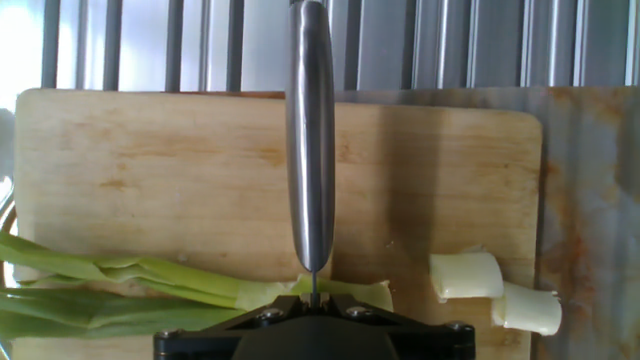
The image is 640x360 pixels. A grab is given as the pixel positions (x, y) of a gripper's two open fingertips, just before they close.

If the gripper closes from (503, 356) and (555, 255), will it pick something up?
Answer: Yes

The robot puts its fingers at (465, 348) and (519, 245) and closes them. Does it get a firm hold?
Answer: Yes

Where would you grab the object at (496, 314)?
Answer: [[485, 344], [492, 231]]

